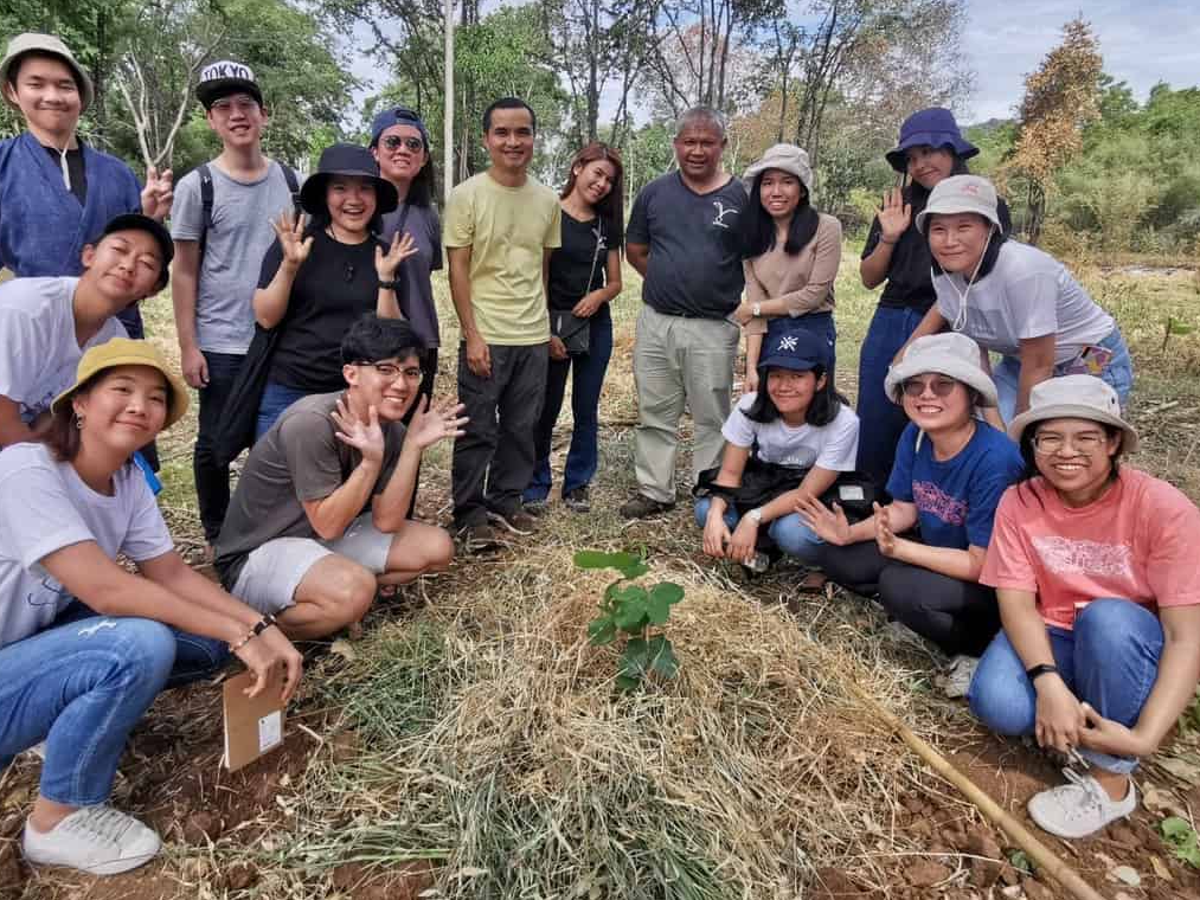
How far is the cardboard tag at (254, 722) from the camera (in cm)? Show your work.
Opposite edges: (242, 672), (242, 768)
Real span ≈ 27.2 cm
Span in the image = 768 - 672 = 96 px
Focal length ≈ 720 px
Depth = focal length × real span / span in the image = 720 × 27.2 / 96 = 204.0 cm
